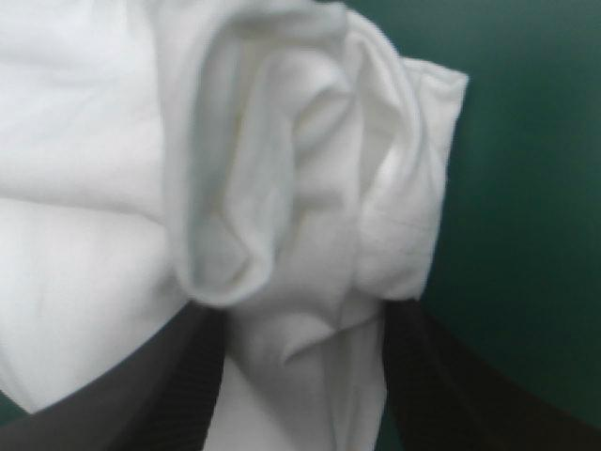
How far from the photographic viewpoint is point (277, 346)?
12.1 cm

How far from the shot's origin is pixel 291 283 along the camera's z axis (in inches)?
4.53

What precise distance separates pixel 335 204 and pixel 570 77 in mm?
55

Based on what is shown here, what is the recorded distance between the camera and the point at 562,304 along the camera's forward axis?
4.13 inches

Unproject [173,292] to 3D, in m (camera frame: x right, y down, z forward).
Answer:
(-0.033, 0.023, 0.122)

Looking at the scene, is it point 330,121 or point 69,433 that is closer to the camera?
point 69,433

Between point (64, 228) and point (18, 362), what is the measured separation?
0.040m

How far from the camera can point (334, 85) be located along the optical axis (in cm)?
10.7

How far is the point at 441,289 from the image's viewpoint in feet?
0.380

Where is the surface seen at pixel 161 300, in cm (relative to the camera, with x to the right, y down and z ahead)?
(-3.6, 2.5, 12.2)

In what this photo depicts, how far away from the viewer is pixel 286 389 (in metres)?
0.124

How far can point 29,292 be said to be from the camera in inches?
5.01

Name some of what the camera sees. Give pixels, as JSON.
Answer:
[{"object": "T-shirt", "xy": [263, 170]}]

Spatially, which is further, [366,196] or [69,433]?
[366,196]

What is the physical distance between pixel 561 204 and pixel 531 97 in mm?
24

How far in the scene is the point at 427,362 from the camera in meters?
0.088

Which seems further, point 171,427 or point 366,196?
point 366,196

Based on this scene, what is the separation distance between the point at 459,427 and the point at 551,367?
0.052 metres
